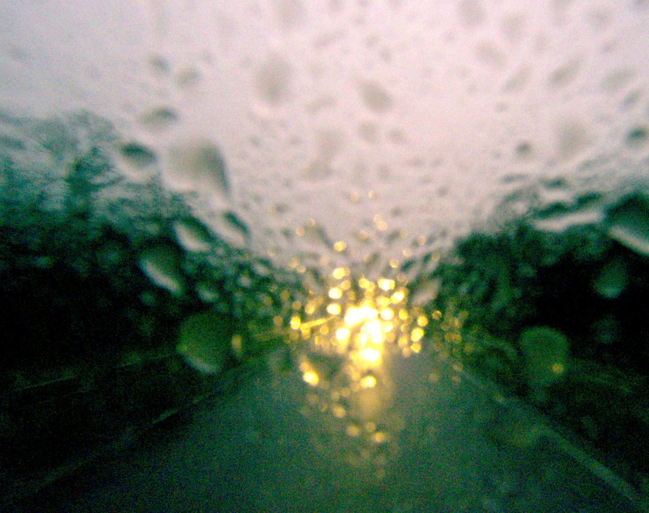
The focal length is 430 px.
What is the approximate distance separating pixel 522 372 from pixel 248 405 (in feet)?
20.5

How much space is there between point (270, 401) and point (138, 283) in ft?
61.2

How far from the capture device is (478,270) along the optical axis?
3298cm

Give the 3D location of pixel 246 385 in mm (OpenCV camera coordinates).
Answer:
(-1709, 2886, 9606)

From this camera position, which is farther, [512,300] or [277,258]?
[277,258]

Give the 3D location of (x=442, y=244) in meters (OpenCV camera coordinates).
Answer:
(18.03, -1.65, 64.81)

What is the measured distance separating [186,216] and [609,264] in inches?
1564

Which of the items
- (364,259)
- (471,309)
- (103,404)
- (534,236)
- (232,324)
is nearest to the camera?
(364,259)

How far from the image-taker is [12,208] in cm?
4937

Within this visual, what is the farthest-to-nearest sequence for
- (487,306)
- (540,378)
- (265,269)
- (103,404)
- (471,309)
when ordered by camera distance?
(265,269), (471,309), (487,306), (540,378), (103,404)

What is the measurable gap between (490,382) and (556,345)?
445 inches

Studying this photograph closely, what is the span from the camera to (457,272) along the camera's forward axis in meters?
45.3

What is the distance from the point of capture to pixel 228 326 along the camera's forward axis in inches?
1638

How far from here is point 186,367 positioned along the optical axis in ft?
29.5

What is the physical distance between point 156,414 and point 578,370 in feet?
31.1

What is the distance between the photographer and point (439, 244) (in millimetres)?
65029

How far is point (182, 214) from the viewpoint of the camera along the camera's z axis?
139 ft

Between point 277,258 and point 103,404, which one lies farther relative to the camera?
point 277,258

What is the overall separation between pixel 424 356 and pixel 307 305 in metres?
65.6

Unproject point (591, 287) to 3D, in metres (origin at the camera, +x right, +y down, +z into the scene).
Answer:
(10.81, 1.24, 16.31)

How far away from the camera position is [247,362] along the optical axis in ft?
41.7

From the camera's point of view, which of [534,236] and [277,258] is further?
[277,258]

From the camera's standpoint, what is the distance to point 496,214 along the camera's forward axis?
3090 centimetres
